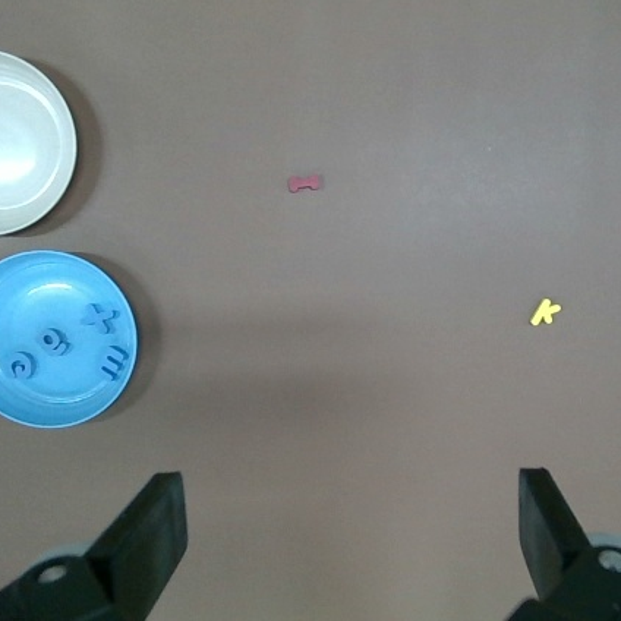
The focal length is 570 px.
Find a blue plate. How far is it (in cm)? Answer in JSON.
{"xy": [44, 327], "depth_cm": 63.7}
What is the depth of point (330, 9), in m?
0.62
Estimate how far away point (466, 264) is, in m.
0.64
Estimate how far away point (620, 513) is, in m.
0.67
